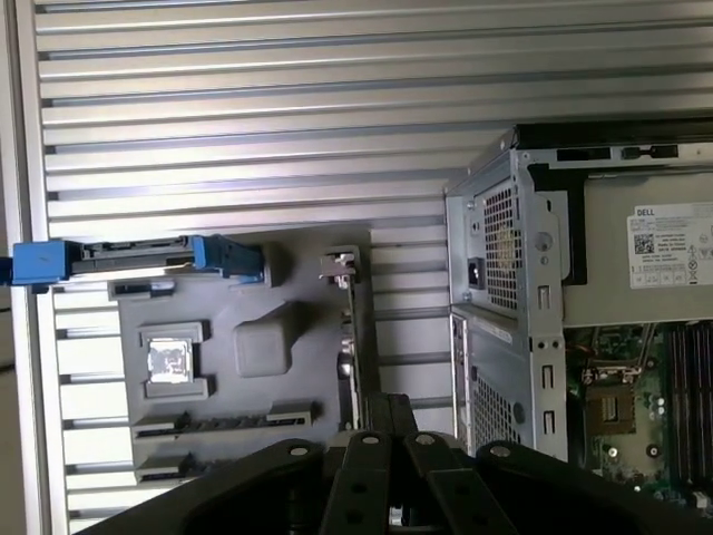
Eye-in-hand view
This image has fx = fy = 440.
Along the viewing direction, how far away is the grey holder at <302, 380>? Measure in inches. About 14.7 in.
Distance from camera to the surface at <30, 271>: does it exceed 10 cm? Yes.
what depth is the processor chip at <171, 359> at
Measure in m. About 0.360 m.
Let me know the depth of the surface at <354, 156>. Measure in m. About 0.377 m.
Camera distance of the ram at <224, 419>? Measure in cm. About 37.0 cm.
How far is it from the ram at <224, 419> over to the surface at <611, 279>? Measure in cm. About 30.8 cm.
